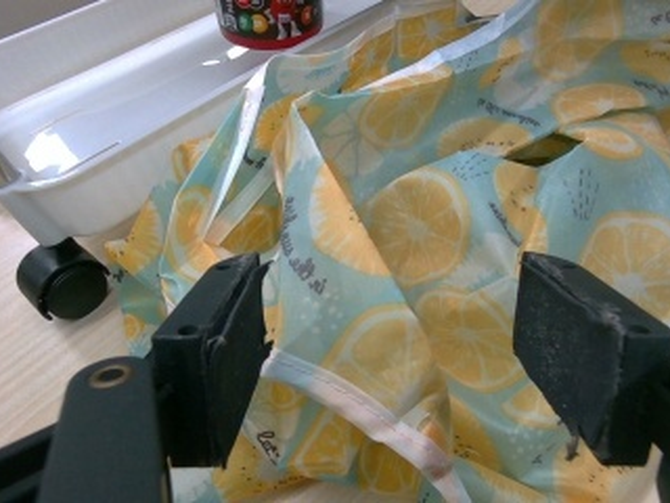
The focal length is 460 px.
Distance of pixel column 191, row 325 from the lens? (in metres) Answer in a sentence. From the lens, pixel column 191, row 325 is about 0.071 metres away.
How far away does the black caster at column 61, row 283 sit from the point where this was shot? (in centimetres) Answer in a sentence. From where the picture was taken, the black caster at column 61, row 283 is about 21.8 centimetres away.
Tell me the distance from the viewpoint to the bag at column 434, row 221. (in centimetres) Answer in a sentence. Along the camera's viewing axis, the bag at column 434, row 221 is 18.0 centimetres out.
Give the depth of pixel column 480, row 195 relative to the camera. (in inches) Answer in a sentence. Pixel column 480, row 195 appears at a camera distance of 7.0 inches.
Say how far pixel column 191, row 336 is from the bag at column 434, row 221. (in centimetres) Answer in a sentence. A straight line from pixel column 191, row 336 to the bag at column 434, row 221 would be 13.0 centimetres long.
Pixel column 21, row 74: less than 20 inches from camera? yep
